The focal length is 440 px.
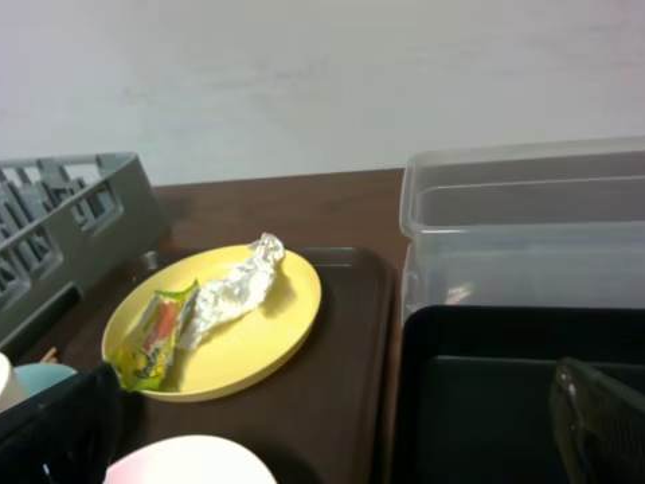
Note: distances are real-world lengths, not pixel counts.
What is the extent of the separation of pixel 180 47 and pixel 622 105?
1.844ft

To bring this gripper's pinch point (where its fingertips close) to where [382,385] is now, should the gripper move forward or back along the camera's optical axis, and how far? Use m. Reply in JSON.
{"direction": "forward", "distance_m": 0.210}

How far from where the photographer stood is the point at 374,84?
557mm

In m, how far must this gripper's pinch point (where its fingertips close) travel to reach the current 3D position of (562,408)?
0.050

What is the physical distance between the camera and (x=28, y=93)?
65.1cm

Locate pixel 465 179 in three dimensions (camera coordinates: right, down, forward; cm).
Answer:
(12.3, -5.4, 37.3)

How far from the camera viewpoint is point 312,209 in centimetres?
54.7

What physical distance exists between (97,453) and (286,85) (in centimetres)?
55.0

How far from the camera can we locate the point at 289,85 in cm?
57.7

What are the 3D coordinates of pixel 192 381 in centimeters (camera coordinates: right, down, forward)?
(-9.8, 10.5, 33.1)

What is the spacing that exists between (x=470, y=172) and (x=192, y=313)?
0.878ft

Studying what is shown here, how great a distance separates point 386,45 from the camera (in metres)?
0.530

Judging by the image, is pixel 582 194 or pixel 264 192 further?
pixel 264 192

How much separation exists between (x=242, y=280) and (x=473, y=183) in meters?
0.217

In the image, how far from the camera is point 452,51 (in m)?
0.521

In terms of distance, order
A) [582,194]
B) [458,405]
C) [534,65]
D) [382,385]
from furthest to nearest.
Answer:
[534,65] → [582,194] → [382,385] → [458,405]

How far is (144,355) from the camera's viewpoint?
0.342 metres

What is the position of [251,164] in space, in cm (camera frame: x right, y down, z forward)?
(-10.4, -11.5, 64.9)

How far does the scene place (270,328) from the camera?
366 mm

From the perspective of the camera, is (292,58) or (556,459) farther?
(292,58)

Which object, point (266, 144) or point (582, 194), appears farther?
point (266, 144)

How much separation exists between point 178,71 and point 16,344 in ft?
1.299

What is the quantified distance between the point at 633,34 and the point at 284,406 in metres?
0.540

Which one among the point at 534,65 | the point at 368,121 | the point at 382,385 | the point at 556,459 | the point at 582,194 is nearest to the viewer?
the point at 556,459

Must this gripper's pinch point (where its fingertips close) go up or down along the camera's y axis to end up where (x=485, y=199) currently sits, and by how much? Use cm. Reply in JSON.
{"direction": "up", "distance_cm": 7.1}

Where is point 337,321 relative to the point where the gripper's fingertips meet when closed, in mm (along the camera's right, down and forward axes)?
(12, 32, 270)

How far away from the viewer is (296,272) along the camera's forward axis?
0.407 m
